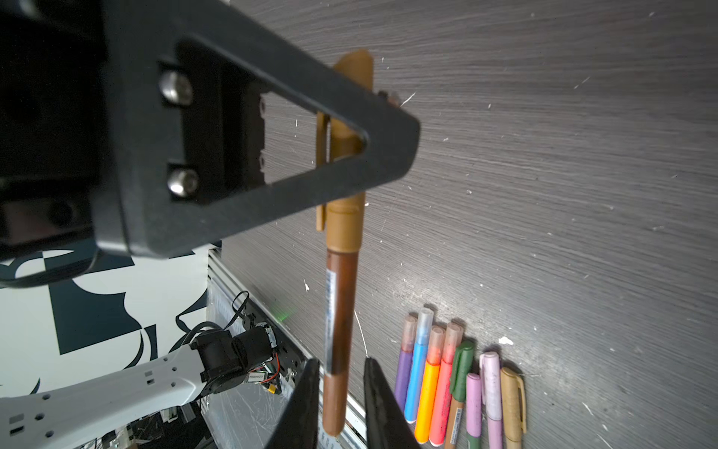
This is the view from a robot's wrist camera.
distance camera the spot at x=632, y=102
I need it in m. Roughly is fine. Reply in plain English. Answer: The spot at x=632, y=102 is at a depth of 0.17 meters.
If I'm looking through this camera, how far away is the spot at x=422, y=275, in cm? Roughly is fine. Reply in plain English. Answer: From the lens, the spot at x=422, y=275 is about 28 centimeters away.
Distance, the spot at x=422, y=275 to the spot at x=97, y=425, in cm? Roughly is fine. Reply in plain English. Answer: The spot at x=97, y=425 lies at a distance from the spot at x=422, y=275 of about 40 centimeters.
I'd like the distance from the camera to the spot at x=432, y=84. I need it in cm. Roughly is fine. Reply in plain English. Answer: The spot at x=432, y=84 lies at roughly 26 centimeters from the camera.
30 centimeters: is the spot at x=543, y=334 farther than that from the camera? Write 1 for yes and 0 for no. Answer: 0
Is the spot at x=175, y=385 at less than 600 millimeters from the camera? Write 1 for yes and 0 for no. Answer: 1
